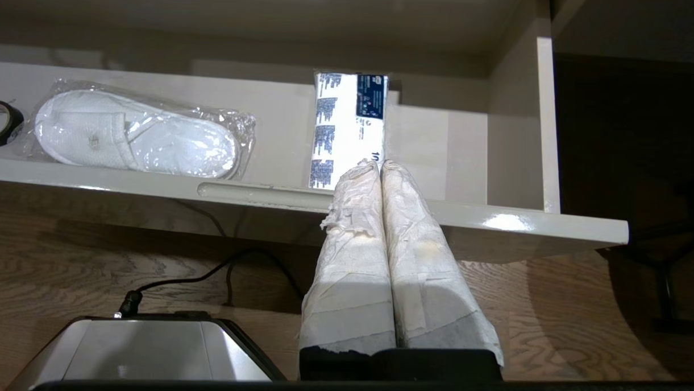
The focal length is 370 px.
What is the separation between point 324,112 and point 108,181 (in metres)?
0.275

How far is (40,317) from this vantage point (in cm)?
83.2

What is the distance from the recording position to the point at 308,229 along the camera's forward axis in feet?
1.199

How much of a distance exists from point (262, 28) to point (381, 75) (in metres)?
0.191

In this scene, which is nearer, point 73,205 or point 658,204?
point 73,205

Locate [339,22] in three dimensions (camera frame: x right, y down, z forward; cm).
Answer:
(-1.1, -24.0, 51.0)

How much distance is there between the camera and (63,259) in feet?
2.849

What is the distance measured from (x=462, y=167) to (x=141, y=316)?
57.2 cm

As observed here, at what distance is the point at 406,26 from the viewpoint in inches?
19.90

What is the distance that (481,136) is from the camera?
525 mm

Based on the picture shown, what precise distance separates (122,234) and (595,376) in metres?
1.144

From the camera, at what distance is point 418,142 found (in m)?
0.526

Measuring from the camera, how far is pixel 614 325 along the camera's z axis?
0.842 m

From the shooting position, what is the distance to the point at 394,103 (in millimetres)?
542

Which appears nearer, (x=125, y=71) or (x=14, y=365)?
(x=125, y=71)

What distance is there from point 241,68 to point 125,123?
0.182 meters

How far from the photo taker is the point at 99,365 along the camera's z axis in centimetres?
57.1

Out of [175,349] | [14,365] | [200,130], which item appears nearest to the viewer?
[200,130]

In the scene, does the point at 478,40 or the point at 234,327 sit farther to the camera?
the point at 234,327

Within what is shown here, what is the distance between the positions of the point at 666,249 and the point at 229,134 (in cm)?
105.0

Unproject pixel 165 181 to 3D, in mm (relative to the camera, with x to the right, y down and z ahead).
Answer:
(-148, -11, 298)

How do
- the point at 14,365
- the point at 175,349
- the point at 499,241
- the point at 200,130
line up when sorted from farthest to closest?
the point at 14,365, the point at 175,349, the point at 200,130, the point at 499,241

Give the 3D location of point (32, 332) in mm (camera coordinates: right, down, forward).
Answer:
(-712, 310, 823)
